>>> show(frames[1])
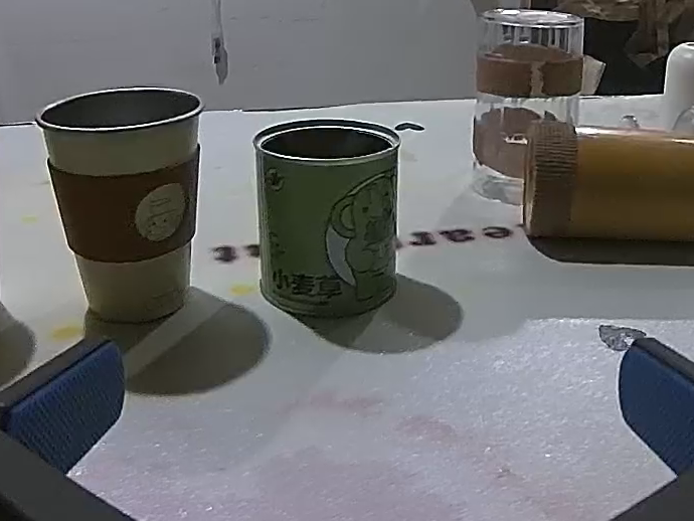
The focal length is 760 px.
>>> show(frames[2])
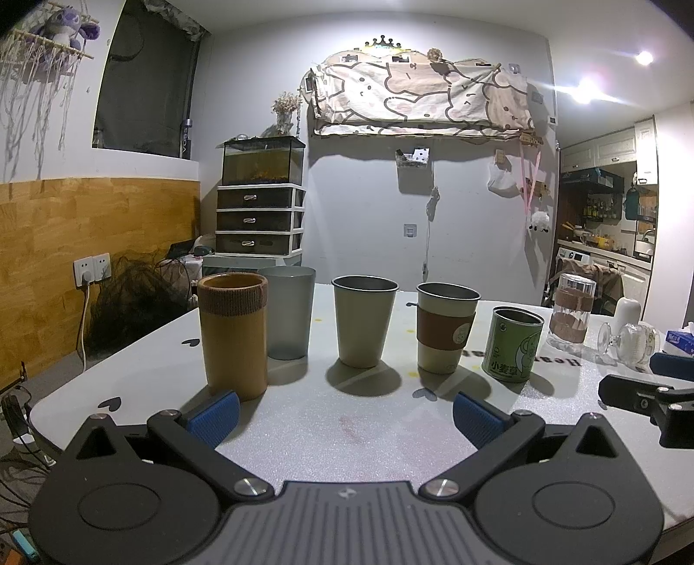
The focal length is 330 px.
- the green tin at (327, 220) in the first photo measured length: 101 mm
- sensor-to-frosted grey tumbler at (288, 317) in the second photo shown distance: 372 mm
